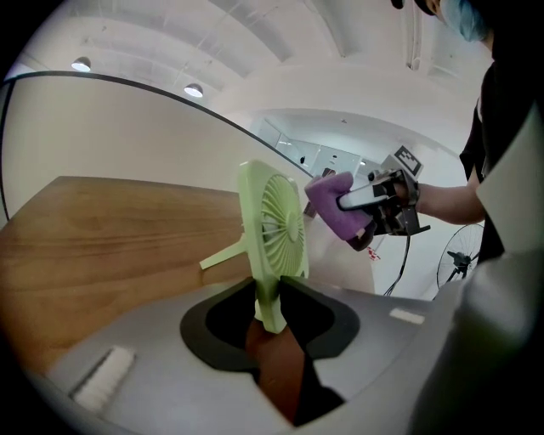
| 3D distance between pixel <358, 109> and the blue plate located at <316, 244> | blue plate not visible |
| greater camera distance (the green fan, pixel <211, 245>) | pixel <211, 245> |
